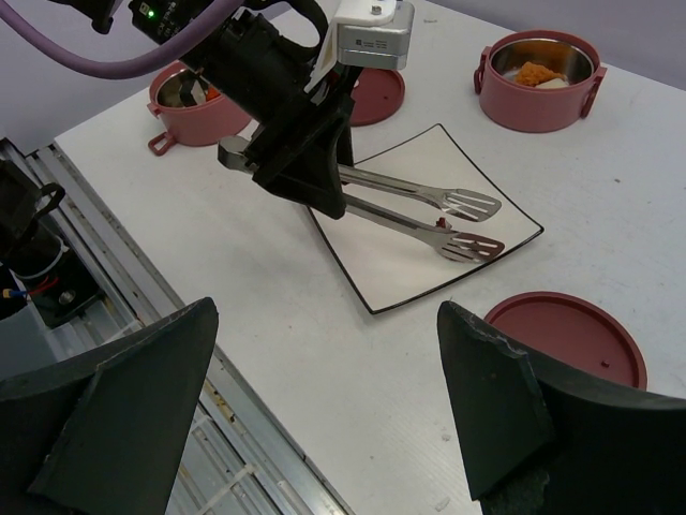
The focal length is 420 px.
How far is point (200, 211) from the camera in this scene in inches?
22.19

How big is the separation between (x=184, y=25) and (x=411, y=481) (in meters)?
0.381

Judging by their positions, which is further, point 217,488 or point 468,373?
point 217,488

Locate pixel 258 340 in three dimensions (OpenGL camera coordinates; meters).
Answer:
(-0.090, -0.081, -0.446)

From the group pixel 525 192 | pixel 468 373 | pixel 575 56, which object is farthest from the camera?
pixel 575 56

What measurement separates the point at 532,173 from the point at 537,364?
50.7 centimetres

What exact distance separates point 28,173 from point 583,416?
0.828m

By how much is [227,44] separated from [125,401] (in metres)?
0.250

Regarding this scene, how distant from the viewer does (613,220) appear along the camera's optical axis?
18.89 inches

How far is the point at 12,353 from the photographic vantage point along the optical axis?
0.472 meters

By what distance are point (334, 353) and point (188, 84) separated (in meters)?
0.499

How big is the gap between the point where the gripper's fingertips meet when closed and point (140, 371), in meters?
0.068

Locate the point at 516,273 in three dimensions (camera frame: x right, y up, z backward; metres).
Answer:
(0.188, -0.010, -0.456)

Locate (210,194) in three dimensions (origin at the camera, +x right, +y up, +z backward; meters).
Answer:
(-0.183, 0.096, -0.579)

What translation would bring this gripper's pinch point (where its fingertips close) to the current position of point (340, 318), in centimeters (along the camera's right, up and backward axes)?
(0.3, -4.1, -30.1)

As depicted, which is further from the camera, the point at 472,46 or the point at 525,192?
the point at 472,46

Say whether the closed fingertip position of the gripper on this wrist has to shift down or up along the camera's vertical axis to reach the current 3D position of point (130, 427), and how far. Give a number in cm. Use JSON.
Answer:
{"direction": "down", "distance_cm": 1.9}

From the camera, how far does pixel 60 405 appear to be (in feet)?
0.223

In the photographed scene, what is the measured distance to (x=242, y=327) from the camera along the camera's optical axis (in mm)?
457

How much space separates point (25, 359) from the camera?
0.467m

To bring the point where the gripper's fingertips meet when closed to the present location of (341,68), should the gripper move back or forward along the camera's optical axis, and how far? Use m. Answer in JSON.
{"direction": "forward", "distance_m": 0.127}

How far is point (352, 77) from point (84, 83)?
2.189 feet

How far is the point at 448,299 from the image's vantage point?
17.63 inches

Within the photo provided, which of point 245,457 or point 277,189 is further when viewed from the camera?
point 245,457

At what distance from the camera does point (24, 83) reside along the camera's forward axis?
2.214 feet

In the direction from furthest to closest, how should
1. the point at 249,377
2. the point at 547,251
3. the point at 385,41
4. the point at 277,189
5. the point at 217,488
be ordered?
the point at 547,251 → the point at 249,377 → the point at 217,488 → the point at 277,189 → the point at 385,41

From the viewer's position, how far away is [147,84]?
2.609ft
